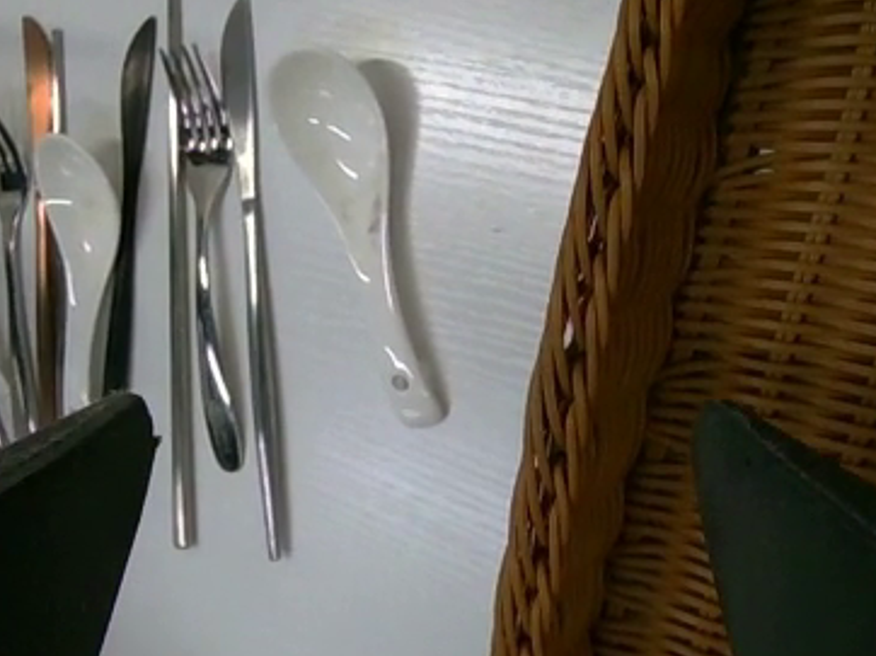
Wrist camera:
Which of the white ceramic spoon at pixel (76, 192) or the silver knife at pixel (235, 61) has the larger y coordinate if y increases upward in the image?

The silver knife.

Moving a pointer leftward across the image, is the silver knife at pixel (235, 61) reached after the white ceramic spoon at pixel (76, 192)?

No.

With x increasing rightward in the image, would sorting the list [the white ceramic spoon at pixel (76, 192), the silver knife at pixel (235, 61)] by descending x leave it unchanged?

No.

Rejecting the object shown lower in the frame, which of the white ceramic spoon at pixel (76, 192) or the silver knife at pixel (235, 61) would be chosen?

The silver knife.

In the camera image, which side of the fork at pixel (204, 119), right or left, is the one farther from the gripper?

Left.

